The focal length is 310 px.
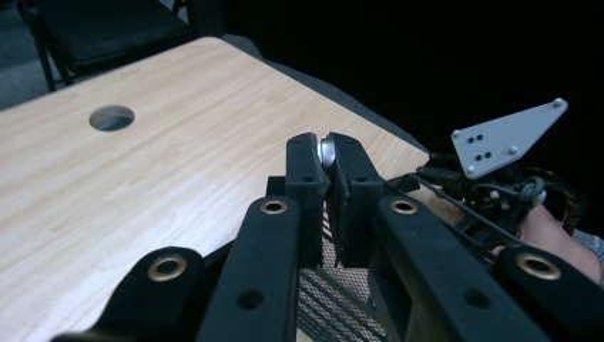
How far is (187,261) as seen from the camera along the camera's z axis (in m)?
0.060

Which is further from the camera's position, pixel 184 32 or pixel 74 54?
pixel 184 32

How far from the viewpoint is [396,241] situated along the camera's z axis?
66 mm

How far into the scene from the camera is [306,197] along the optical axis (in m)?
0.085

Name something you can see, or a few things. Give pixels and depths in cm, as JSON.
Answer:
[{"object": "thin silver utensil", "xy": [328, 151], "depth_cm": 10.7}]

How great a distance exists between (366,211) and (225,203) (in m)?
0.260

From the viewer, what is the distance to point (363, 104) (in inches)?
52.62

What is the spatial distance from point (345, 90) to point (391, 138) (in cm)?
95.4

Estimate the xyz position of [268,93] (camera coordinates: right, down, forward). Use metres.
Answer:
(-0.048, -0.116, 0.465)

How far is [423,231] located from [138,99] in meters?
0.429

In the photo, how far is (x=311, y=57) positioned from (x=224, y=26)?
1.653 feet

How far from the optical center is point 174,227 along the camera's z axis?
0.296m

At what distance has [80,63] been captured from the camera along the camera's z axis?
2.720 ft

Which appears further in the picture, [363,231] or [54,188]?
[54,188]

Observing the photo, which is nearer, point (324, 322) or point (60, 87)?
point (324, 322)

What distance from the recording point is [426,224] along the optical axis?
7.0 cm

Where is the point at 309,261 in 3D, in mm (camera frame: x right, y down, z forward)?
(3, 26, 89)

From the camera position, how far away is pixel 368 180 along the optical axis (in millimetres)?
85
